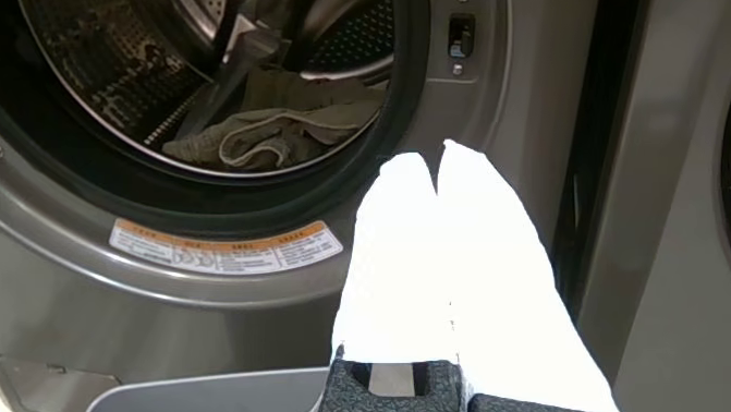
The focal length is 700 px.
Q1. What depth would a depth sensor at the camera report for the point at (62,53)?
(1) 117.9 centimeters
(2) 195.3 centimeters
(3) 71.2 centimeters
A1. 3

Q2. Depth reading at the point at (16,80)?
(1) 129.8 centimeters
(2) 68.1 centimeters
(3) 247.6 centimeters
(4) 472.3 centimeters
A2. 2

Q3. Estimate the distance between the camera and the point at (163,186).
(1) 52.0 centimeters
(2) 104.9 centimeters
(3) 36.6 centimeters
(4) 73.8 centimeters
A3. 4

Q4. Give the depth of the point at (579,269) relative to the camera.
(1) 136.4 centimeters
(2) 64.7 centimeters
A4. 2

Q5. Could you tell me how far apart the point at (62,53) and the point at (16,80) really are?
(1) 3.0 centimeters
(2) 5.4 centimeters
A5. 2

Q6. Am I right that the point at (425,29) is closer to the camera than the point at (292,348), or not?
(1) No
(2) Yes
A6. 2

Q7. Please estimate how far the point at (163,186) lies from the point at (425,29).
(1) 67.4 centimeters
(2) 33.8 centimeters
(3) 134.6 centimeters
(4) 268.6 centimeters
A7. 2

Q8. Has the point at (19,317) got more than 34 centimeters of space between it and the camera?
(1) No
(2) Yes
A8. 2

